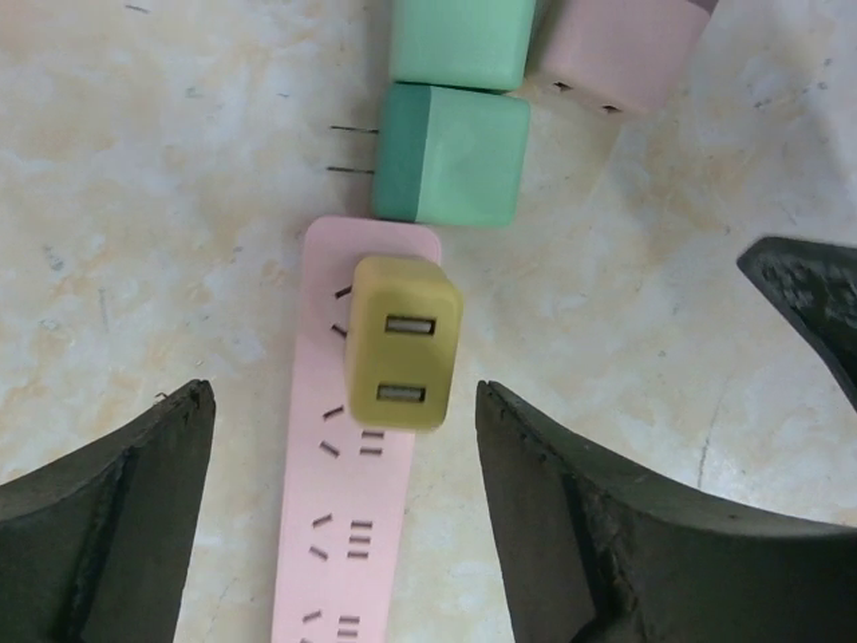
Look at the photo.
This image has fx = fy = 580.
Horizontally speaking, is the green charger at x=454, y=130 between the pink charger at x=612, y=54 and the left edge of the image?
[A] no
[B] yes
B

Does moving the plug at x=403, y=331 rightward, as the camera sees it, eat into the gap between it and the pink charger at x=612, y=54?
[A] yes
[B] no
A

